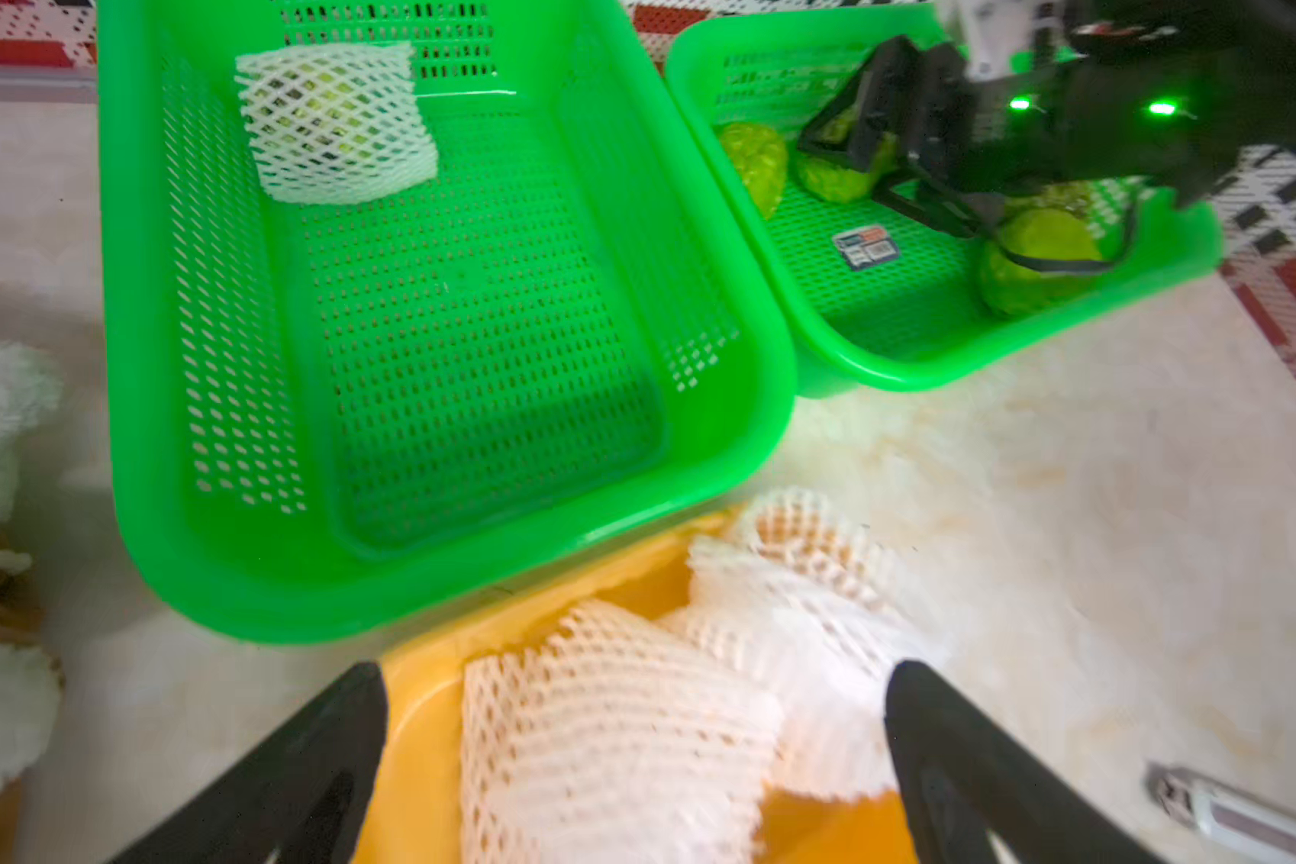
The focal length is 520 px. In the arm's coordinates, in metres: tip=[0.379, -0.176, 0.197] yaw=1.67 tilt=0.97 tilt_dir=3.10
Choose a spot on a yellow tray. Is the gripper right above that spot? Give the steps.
Yellow tray: at (414, 820)
Going straight down, the gripper lands at: (568, 692)
Gap right in the image ≈ -0.061 m
Gap up in the image ≈ -0.045 m
Image right, in the arm's axes = (cos(yaw), sin(yaw)) = (cos(1.67), sin(1.67)) = (-0.099, 0.995)
Image up, in the arm's axes = (-sin(yaw), cos(yaw)) = (-0.995, -0.099)
Move = gap right * image right + gap up * image up = -0.061 * (-0.099, 0.995) + (-0.045) * (-0.995, -0.099) = (0.051, -0.056) m
Target = tip + move = (0.379, -0.176) + (0.051, -0.056) = (0.430, -0.232) m
Length of the move = sqrt(0.051^2 + (-0.056)^2) = 0.076 m
Lined up (within 0.02 m)? 0.076 >= 0.02, so no
